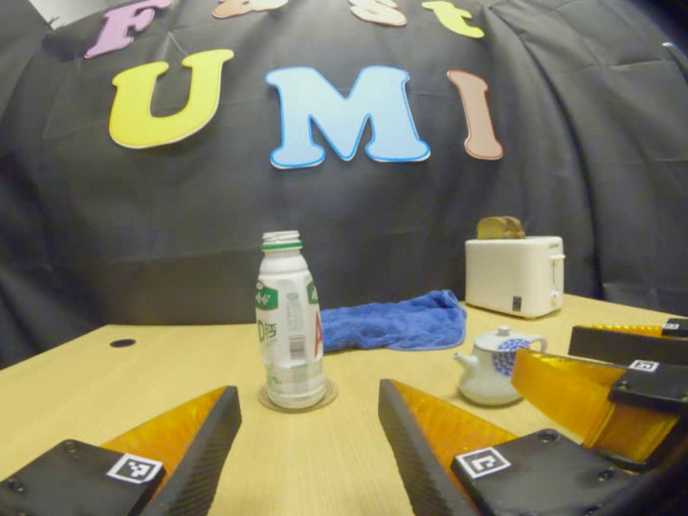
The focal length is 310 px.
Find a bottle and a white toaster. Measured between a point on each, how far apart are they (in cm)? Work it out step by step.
Bottle: pixel (287, 329), depth ≈ 28.1 cm
White toaster: pixel (513, 267), depth ≈ 49.9 cm
Difference across the image ≈ 42.0 cm
Depth difference = 49.9 - 28.1 = 21.8 cm
Total distance = √(difference across the image² + depth difference²) = √(42.0² + 21.8²) = 47.3 cm
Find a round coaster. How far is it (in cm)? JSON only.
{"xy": [271, 406], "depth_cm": 30.7}
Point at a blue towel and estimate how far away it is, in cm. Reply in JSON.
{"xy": [415, 325], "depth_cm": 49.7}
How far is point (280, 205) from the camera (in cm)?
67.0
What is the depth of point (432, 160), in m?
0.692
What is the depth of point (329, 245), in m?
0.680
